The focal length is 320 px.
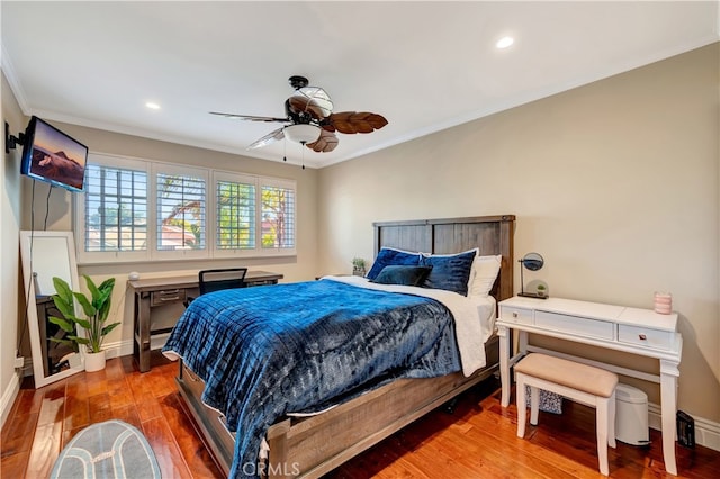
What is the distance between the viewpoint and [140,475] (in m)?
1.81

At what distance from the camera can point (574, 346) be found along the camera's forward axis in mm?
2664

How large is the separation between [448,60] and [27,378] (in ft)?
15.6

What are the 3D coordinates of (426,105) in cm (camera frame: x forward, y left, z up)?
(313, -67, 134)

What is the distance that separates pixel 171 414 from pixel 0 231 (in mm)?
1875

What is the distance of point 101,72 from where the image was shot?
2500 millimetres

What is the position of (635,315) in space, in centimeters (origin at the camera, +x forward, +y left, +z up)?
(214, -187, -52)

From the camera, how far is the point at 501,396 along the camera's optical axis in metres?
2.75

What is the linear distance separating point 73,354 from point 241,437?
299 centimetres

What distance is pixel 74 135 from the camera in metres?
3.43

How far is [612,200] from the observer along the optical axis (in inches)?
96.9

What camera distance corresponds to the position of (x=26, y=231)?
3.06 metres

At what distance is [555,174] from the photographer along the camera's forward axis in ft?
9.09

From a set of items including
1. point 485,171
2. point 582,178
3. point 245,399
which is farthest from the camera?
point 485,171

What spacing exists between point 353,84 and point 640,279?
2.70 metres

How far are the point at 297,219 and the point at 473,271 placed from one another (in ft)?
10.6

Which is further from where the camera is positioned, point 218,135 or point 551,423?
point 218,135

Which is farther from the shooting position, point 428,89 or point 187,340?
point 428,89

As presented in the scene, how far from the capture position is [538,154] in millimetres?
2881

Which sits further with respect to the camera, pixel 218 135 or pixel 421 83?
pixel 218 135

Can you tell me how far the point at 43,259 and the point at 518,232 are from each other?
4.71 metres

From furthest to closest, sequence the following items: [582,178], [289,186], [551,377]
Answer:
[289,186] → [582,178] → [551,377]

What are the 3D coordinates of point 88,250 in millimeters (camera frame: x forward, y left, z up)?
(3467, 2990, -118)
